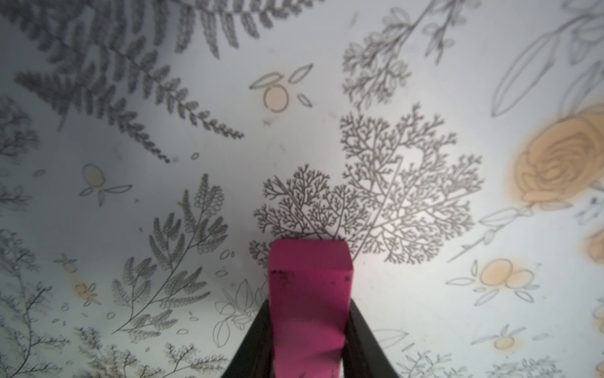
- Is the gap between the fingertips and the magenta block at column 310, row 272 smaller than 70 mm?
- yes
